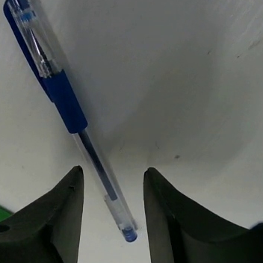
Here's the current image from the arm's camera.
Work out how far pixel (26, 0) is from the blue pen at (54, 75). Reply in plain English. As the crow flies, pixel (26, 0) to the blue pen at (54, 75) is 0.031 metres.
Work out how far the blue pen at (54, 75) is from the camera's viewpoint. Reply in plain English. Seen from the camera, the blue pen at (54, 75) lies at a depth of 0.125 metres.
What distance is there between pixel (40, 65) and pixel (40, 173)? Reply in plain English. Pixel (40, 173) lies at a distance from pixel (40, 65) of about 0.065 metres.
the depth at pixel (32, 128)? Reply in plain English. The estimated depth of pixel (32, 128) from the camera is 0.147 metres.
What depth would a depth sensor at the camera report for pixel (26, 0)? Reply in plain English. The depth at pixel (26, 0) is 0.112 metres.
